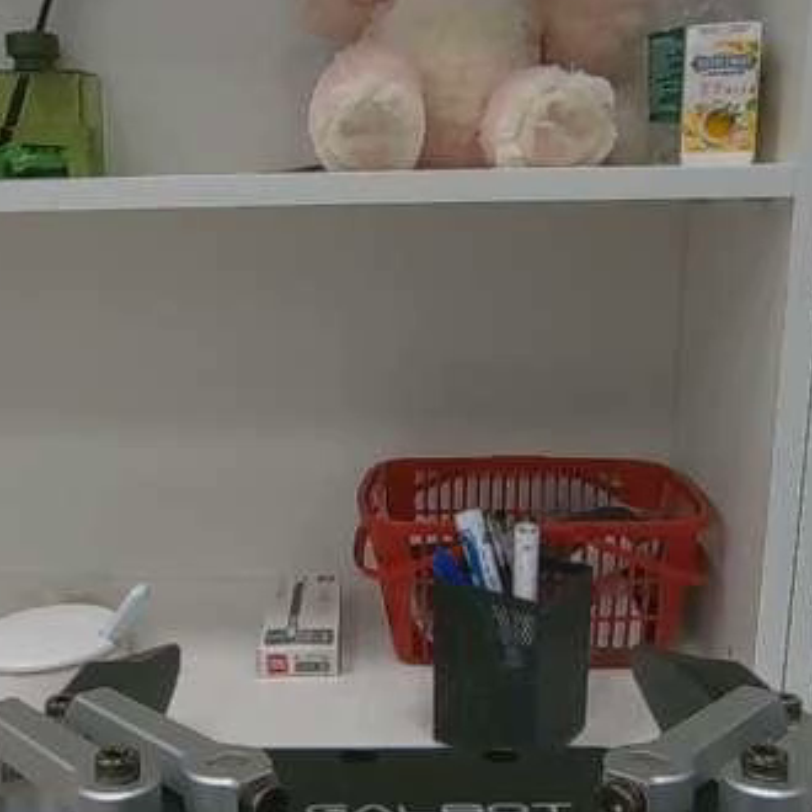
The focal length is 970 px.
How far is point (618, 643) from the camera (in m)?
0.687
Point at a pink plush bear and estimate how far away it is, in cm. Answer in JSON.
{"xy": [483, 33], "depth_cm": 63.5}
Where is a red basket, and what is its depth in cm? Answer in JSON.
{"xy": [645, 557], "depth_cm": 66.6}
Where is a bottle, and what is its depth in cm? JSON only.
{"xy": [35, 109], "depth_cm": 75.3}
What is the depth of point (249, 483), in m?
0.854
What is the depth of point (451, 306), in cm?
80.5
